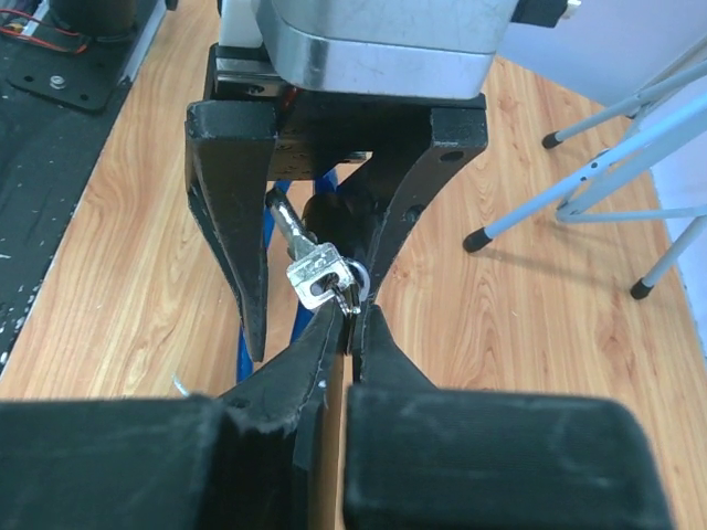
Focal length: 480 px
Q1. The surface at (415, 265) is how far from the camera? I need it in cm. Number only.
A1. 46.4

Q2. What depth does the camera see the surface at (536, 246) at? I need it in cm. Number only.
A2. 54.7

Q3. How far does the camera sit from the surface at (607, 349)? I need it in cm. Number only.
A3. 52.0

Q4. whether the surface at (334, 203) is farther from the viewer than the surface at (246, 172)
True or false?
A4. true

